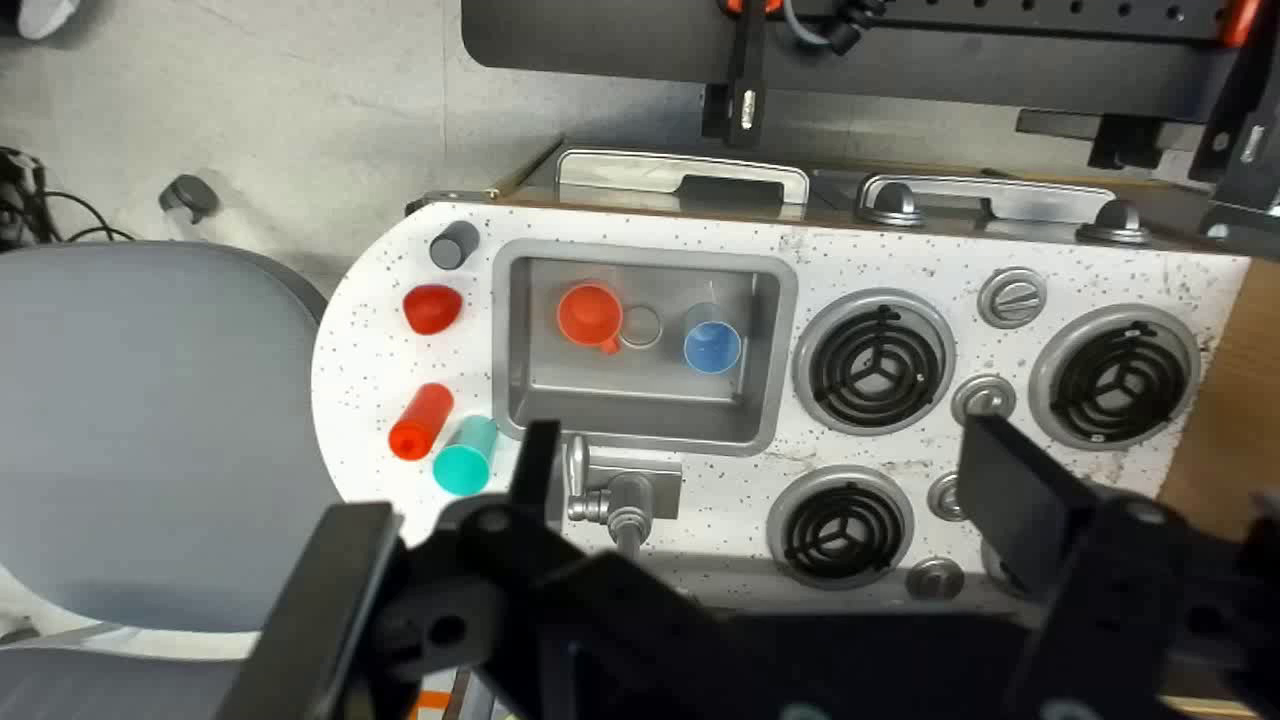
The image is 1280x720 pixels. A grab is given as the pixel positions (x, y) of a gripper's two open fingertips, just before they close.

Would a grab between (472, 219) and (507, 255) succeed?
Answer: No

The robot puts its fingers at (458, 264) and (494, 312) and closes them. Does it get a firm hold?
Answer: No

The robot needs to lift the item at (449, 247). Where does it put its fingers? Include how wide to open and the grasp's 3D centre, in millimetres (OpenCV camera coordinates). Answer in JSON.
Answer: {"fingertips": [[435, 221], [474, 271]], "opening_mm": 48, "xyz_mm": [-145, -90, 581]}

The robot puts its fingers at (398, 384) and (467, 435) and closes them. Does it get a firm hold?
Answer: No

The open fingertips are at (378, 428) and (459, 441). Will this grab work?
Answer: Yes

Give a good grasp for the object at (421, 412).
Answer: [[383, 403], [452, 453]]

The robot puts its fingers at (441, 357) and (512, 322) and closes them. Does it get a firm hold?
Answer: No

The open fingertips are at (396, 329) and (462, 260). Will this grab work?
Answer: No

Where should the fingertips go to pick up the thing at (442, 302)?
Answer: [[409, 276], [462, 330]]

